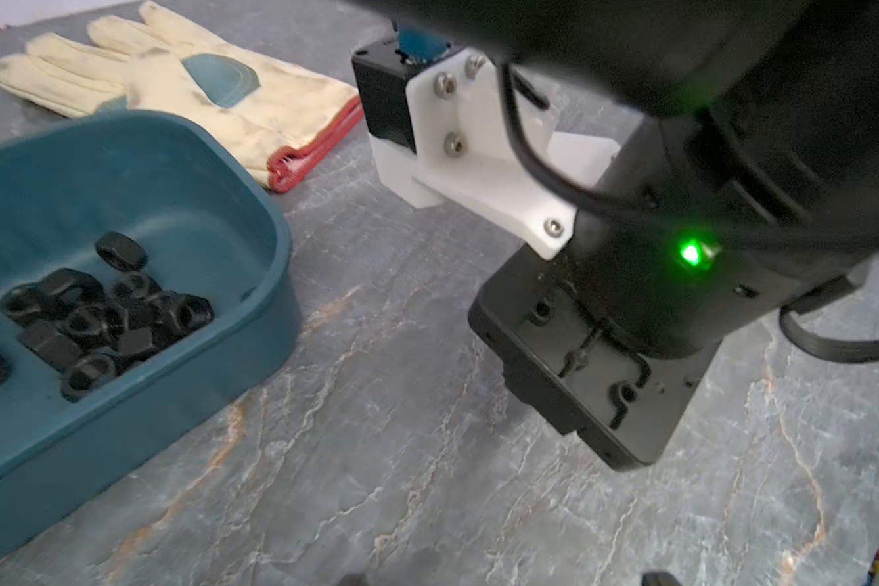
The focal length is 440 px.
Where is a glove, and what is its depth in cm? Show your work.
Location: (278, 111)
Edge pixels: (42, 35), (338, 140)
Span in pixels = sqrt((338 - 42)^2 + (140 - 35)^2) = 314 px
Physical span: about 25.4 cm
Distance = focal length * physical span / span in pixels = 440 * 25.4 / 314 = 35.6 cm
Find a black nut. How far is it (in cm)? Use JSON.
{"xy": [120, 250], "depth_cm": 25.0}
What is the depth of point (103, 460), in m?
0.184
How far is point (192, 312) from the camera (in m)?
0.244
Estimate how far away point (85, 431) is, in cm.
16.4
